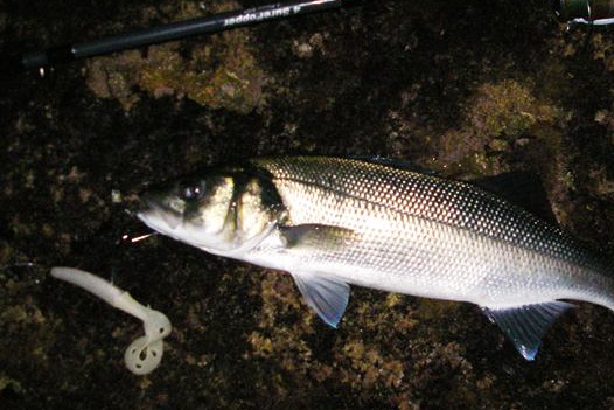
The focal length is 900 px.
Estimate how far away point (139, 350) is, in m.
0.732
